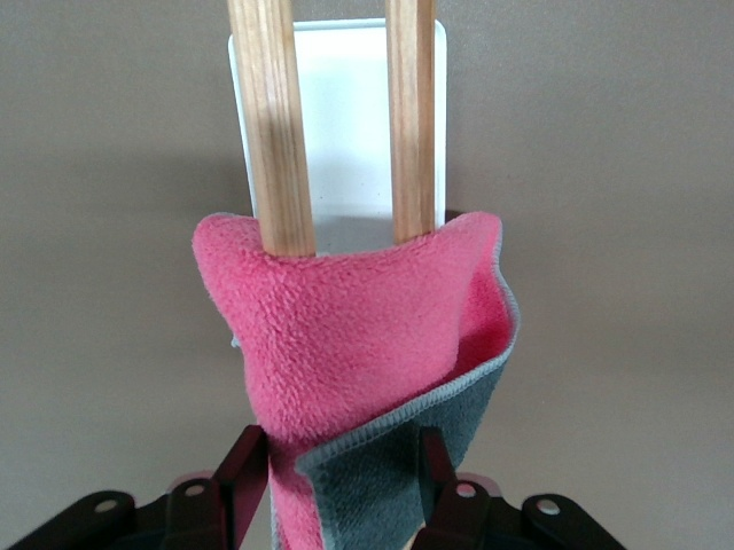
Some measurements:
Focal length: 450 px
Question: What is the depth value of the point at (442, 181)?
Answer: Around 249 millimetres.

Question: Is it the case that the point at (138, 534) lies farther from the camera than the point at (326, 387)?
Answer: No.

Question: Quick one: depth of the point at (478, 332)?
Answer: Roughly 189 millimetres.

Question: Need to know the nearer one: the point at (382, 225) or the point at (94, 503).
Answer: The point at (94, 503) is in front.

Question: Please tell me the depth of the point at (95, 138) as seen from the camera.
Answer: Looks like 233 millimetres.

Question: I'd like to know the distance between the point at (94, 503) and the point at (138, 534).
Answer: About 13 millimetres, straight-line.

